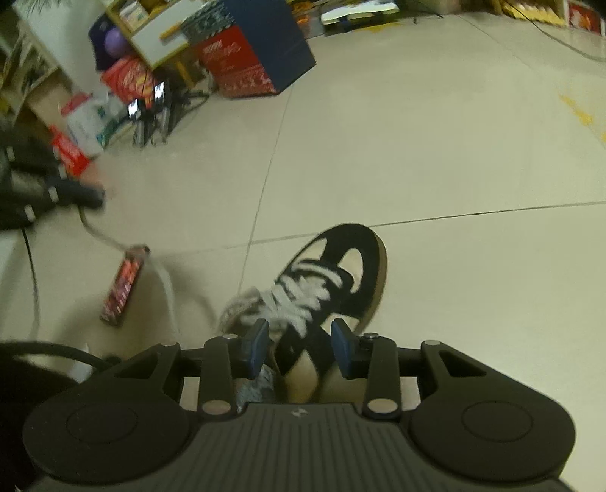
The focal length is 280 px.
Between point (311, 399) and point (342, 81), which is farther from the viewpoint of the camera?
point (342, 81)

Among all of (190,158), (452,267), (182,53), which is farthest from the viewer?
(182,53)

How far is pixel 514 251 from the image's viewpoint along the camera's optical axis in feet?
0.766

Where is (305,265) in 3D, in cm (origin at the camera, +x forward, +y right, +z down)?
(25.2, 0.5, 0.8)

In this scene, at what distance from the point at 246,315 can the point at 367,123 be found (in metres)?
0.378

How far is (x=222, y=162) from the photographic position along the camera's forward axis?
0.538 metres

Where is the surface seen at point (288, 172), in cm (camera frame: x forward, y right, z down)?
(43.4, -1.8, -13.3)

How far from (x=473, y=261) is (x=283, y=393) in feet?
0.729

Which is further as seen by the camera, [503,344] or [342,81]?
[342,81]

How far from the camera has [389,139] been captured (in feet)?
1.269

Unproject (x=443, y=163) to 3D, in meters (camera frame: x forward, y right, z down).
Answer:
(0.326, 0.193, -0.123)

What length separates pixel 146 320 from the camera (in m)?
0.393

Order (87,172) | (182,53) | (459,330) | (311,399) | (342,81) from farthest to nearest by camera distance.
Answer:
(87,172), (182,53), (342,81), (459,330), (311,399)

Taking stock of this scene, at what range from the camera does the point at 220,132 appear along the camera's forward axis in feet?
2.065

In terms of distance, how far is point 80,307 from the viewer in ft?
1.684

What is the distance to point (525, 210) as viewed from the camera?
246mm

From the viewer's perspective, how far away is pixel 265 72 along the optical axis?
0.568 metres

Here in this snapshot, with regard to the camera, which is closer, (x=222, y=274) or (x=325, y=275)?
(x=325, y=275)

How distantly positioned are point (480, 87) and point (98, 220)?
3.421 feet

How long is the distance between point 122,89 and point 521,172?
154.9 cm

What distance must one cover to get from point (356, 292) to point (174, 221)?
0.401 metres

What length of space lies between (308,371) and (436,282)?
0.157 m

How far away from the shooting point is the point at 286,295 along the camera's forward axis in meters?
0.224
